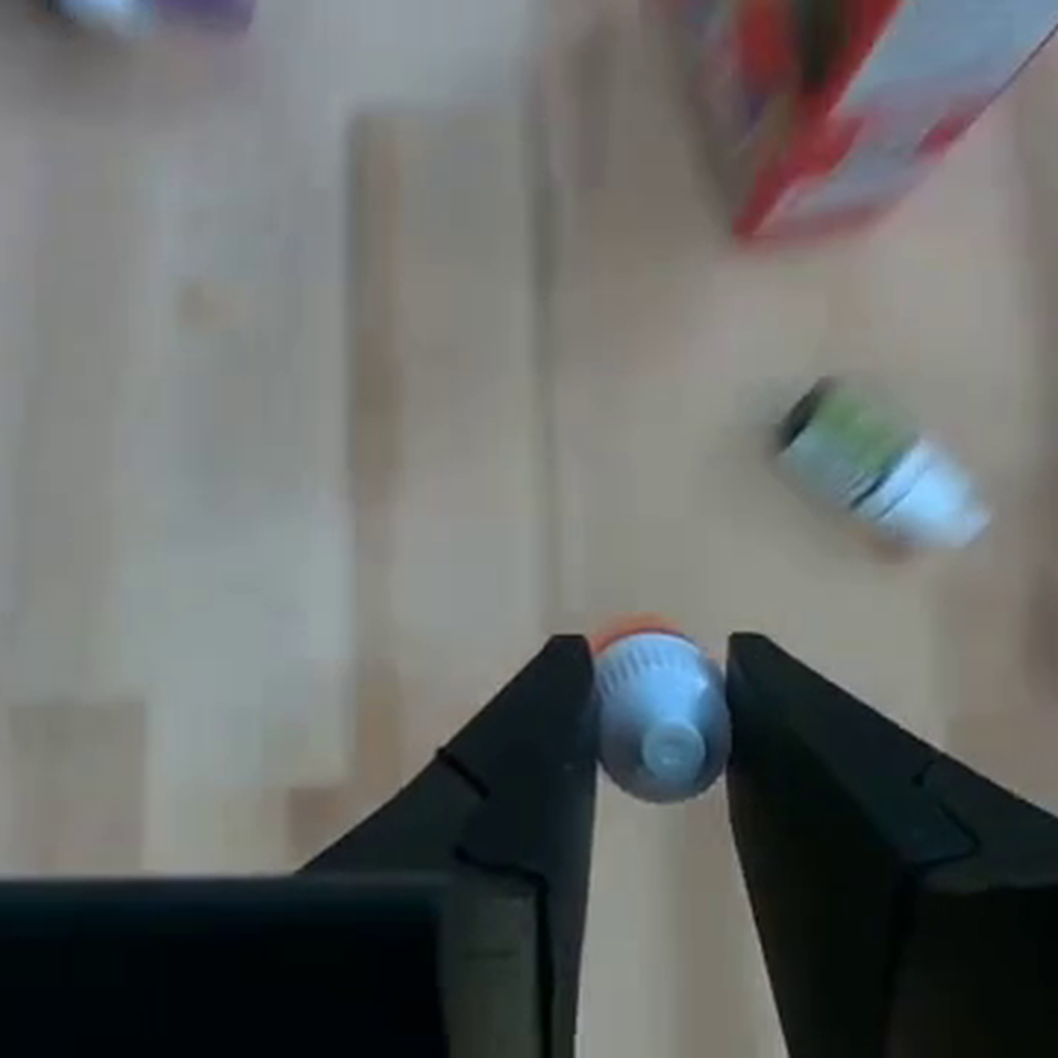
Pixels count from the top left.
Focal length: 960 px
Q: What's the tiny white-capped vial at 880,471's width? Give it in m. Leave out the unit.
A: 0.02
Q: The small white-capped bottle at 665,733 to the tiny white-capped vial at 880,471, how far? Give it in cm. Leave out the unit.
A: 13
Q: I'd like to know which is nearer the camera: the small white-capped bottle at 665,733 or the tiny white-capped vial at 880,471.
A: small white-capped bottle
